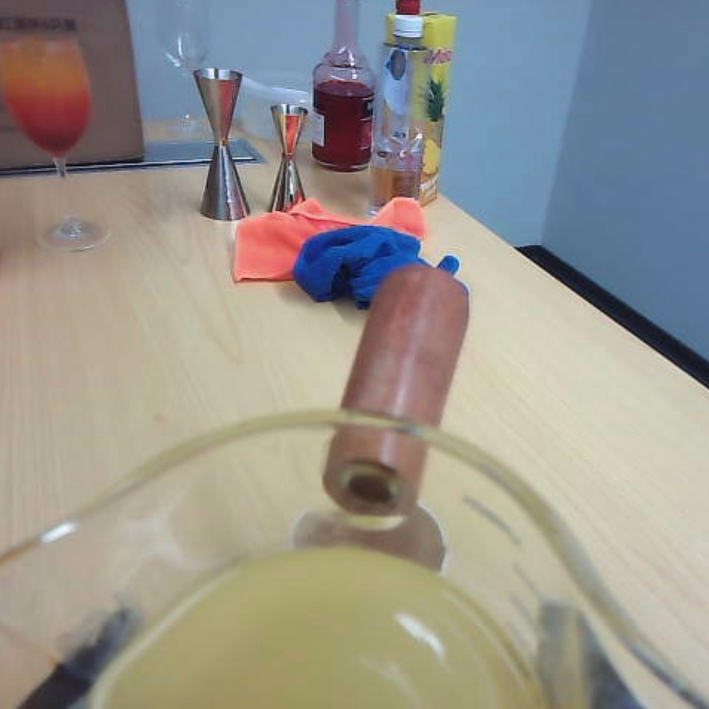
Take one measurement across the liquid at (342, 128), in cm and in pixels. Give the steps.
True span ≈ 12.4 cm
Edge pixels: (342, 170), (344, 81)
Apparent span = √((344 - 342)² + (170 - 81)²) = 89 px
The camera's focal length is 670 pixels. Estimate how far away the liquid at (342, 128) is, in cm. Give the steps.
Depth = focal length × true span / apparent span = 670 × 12.4 / 89 = 93.3 cm
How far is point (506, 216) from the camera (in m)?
2.513
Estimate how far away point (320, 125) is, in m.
0.997
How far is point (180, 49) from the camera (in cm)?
104.3
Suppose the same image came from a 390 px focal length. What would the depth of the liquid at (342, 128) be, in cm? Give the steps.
Depth = focal length × true span / apparent span = 390 × 12.4 / 89 = 54.3 cm
